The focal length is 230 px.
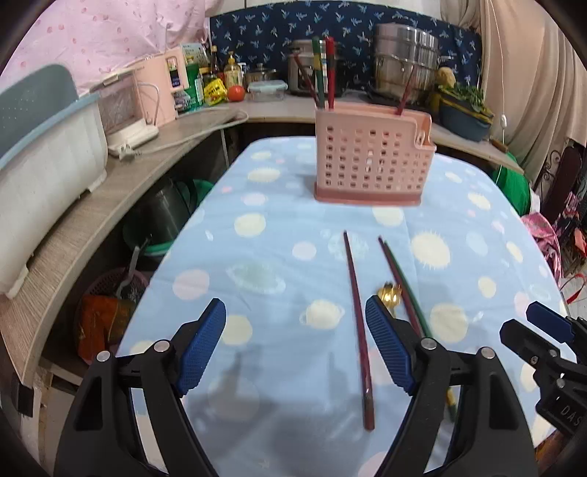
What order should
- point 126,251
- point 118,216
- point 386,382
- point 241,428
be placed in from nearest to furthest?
1. point 241,428
2. point 386,382
3. point 118,216
4. point 126,251

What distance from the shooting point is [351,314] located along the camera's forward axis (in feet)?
0.708

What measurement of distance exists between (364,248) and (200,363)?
0.241m

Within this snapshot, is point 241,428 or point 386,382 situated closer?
point 241,428

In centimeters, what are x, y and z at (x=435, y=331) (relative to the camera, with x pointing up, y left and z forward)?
(-9.9, -15.0, 19.1)

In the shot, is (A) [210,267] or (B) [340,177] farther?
(B) [340,177]

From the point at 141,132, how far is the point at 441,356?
2.189 feet

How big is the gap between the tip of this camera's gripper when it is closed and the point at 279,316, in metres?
0.099

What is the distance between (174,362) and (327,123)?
290mm

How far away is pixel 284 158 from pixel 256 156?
67 mm

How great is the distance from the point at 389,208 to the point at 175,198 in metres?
0.537

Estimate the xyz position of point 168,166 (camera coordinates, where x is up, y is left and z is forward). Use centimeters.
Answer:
(13.3, 23.5, 36.0)

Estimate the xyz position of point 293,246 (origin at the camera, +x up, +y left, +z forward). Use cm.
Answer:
(-1.1, 0.1, 28.5)

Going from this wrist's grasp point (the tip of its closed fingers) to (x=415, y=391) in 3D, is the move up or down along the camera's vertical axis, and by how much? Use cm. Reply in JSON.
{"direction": "down", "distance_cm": 1.7}

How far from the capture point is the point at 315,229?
0.305 metres

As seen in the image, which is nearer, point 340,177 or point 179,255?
point 179,255

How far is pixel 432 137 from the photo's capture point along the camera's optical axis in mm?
537

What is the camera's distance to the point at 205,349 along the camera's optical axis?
0.086m

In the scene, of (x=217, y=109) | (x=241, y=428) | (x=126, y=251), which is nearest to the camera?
(x=241, y=428)

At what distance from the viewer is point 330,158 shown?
30.3 centimetres

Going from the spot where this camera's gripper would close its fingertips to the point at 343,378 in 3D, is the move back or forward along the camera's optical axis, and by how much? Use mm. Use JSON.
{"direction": "forward", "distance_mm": 40}

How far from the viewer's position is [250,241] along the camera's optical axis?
0.292 m

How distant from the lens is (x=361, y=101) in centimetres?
78.4

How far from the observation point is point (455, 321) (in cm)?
19.4

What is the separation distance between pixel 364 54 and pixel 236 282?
119.7 centimetres

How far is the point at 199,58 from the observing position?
0.809 m

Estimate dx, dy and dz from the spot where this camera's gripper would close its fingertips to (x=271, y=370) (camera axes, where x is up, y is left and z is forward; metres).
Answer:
(-0.085, 0.020, 0.048)
